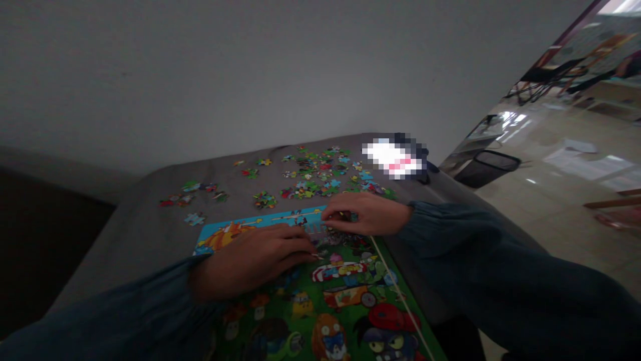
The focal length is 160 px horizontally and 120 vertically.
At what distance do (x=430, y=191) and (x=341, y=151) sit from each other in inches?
9.72

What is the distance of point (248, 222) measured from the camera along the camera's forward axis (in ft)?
0.981

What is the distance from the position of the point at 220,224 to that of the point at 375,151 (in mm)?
404

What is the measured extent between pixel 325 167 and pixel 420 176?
0.214m

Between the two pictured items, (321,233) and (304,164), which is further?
(304,164)

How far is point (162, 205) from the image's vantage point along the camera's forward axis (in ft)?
1.081

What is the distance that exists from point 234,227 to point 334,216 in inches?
7.43

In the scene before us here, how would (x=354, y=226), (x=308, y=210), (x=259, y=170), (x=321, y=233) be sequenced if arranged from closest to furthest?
1. (x=354, y=226)
2. (x=321, y=233)
3. (x=308, y=210)
4. (x=259, y=170)

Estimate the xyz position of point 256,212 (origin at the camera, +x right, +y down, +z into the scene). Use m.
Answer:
(-0.134, 0.082, 0.315)

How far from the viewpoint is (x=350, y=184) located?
1.174 feet

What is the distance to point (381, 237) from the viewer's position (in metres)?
0.268

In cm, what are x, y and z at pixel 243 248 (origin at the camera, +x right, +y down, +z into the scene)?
(-8.4, 9.3, 16.6)

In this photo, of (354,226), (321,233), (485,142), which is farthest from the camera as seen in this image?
(485,142)

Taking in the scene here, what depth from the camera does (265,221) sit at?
0.300 m

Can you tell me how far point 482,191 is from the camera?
118.6cm

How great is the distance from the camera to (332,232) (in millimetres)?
274

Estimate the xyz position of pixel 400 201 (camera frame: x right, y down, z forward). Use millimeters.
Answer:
(150, 53, 322)

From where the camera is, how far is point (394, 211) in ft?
0.674

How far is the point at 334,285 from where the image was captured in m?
0.216

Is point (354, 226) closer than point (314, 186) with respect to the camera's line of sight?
Yes

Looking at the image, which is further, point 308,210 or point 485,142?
point 485,142

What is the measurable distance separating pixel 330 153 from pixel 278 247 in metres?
0.344

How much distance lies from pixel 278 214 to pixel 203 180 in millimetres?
228
